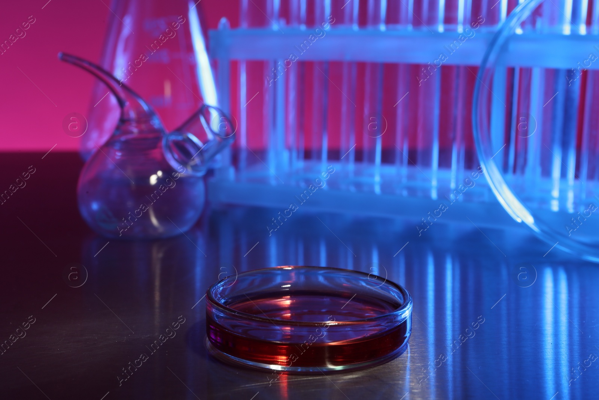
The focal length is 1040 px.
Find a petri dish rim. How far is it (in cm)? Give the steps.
Pixel: (290, 322)
Edges: (206, 295), (411, 301)
Size in pixels = √((411 − 206)² + (301 − 295)²) = 205 px
Actual size ≈ 10.0 cm
Distance from the camera = focal length × actual size / size in pixels = 1040 × 10.0 / 205 = 50.7 cm
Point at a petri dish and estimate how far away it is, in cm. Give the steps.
Pixel: (307, 319)
Edges: (206, 319), (411, 319)
Size in pixels = 411 − 206 = 205 px
Actual size ≈ 10.0 cm
Distance from the camera = focal length × actual size / size in pixels = 1040 × 10.0 / 205 = 50.7 cm
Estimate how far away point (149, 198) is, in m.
0.734
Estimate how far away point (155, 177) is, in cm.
74.3
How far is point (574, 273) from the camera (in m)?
0.669
